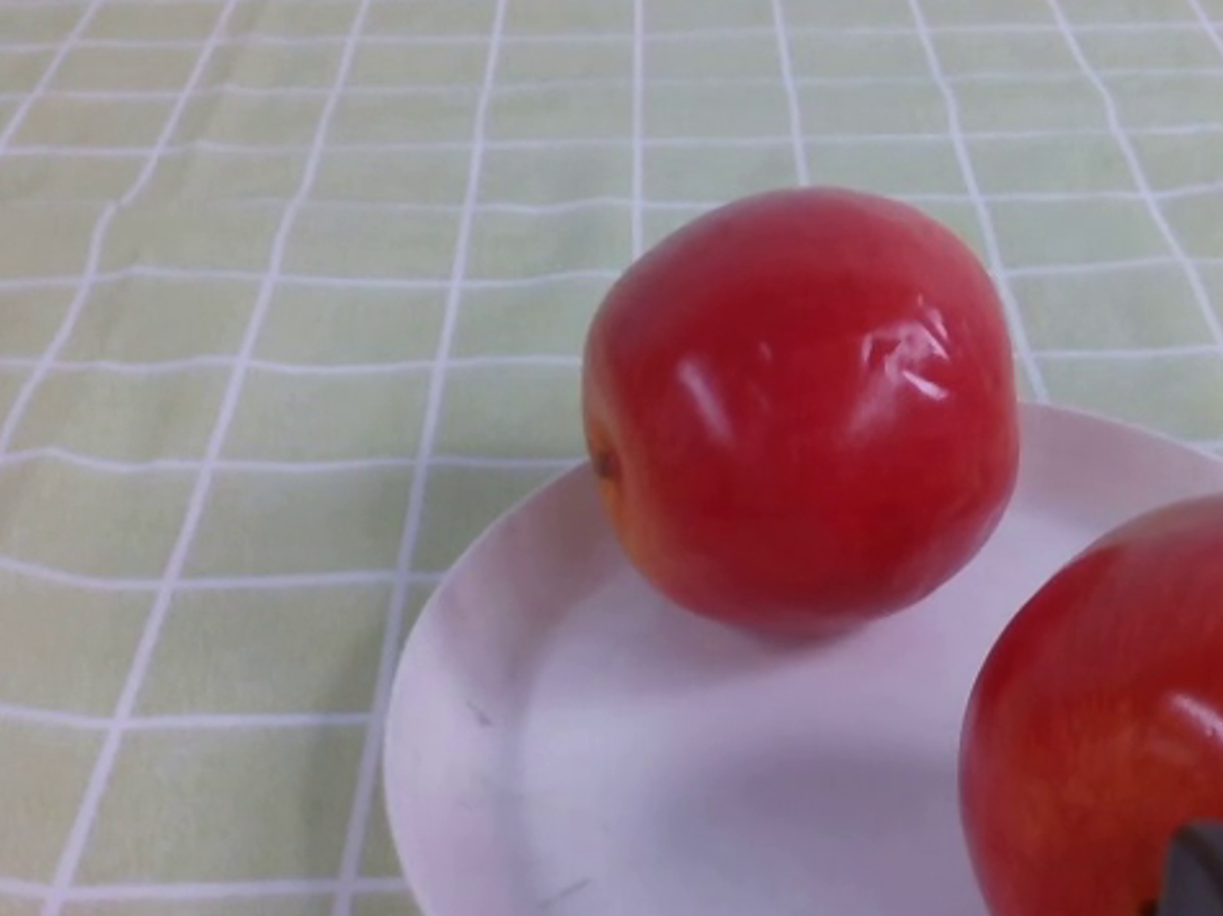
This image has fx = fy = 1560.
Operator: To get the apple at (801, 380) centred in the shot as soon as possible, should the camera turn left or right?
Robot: right
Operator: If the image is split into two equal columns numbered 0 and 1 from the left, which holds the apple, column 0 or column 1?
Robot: column 1
